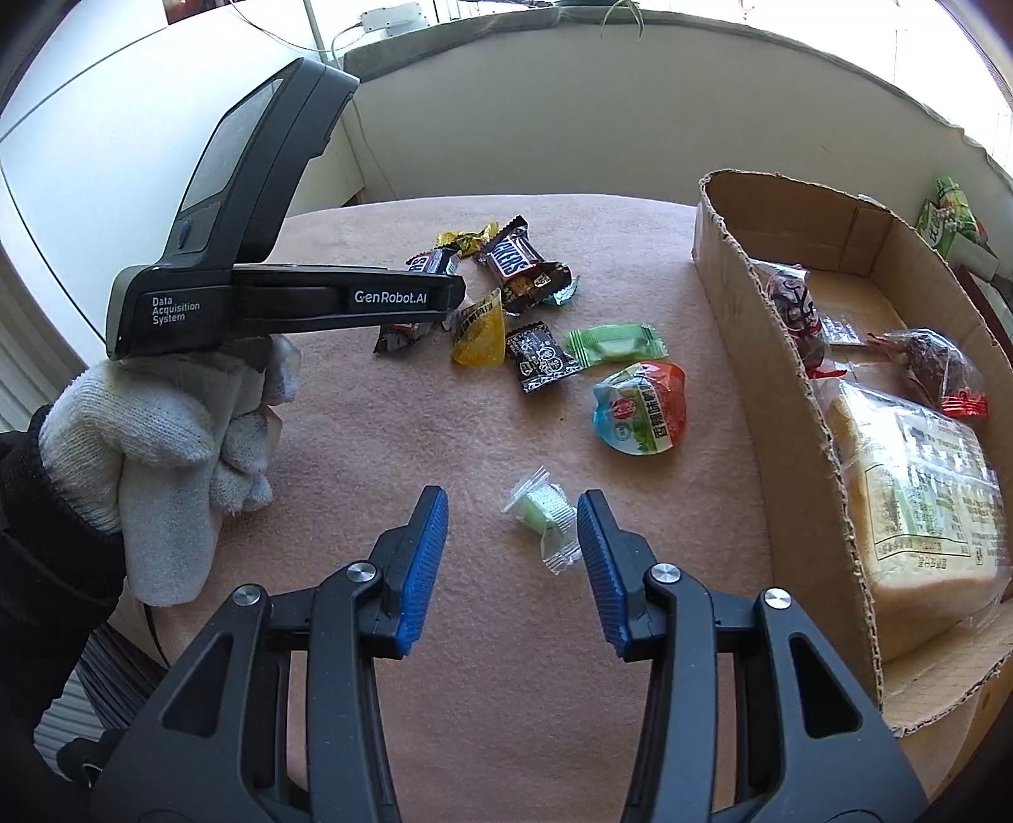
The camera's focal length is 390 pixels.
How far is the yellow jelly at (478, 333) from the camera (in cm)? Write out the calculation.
Real size ≈ 3.3 cm
Edges: (478, 301), (478, 367)
Size in the image = 367 − 301 = 66 px
Depth = focal length × real size / size in the image = 390 × 3.3 / 66 = 19.5 cm
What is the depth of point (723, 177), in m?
0.17
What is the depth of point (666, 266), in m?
0.22
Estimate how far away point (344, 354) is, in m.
0.21
